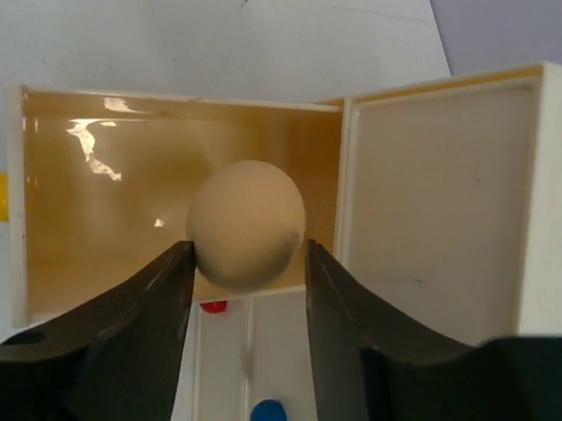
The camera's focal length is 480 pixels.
Work out how far the spot at [241, 215] is from the camera's viewpoint. Report lengths in cm. Reply in plain English.
In camera coordinates, the spot at [241, 215] has a depth of 14 cm.
What's farther from the viewpoint: the spot at [454, 213] or the spot at [448, 6]? Reply in plain English.
Given the spot at [454, 213] and the spot at [448, 6], the farther one from the lens is the spot at [448, 6].
Ranking the spot at [131, 104] and the spot at [160, 52] by distance from the camera, which comes out farther? Reply in plain English.
Of the spot at [131, 104] and the spot at [160, 52], the one with the larger depth is the spot at [160, 52].
What is the distance between the camera and the spot at [282, 361]? Report lengths in cm. Reply in plain English.
The camera is separated from the spot at [282, 361] by 23 cm.
